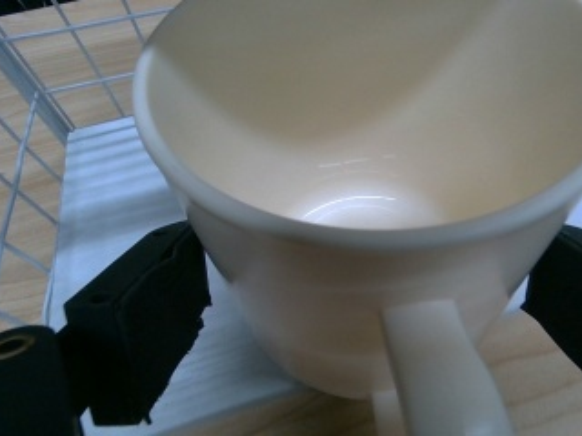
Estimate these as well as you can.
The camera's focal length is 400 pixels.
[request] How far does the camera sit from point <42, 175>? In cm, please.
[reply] Around 21.5 cm
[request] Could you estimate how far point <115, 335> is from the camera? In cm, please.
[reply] Around 6.8 cm
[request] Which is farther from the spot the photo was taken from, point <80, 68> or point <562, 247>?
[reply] Point <80, 68>
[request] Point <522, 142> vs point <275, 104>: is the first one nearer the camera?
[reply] Yes
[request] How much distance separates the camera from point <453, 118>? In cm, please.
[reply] Around 11.0 cm
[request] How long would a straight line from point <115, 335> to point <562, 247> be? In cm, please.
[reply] Around 8.7 cm
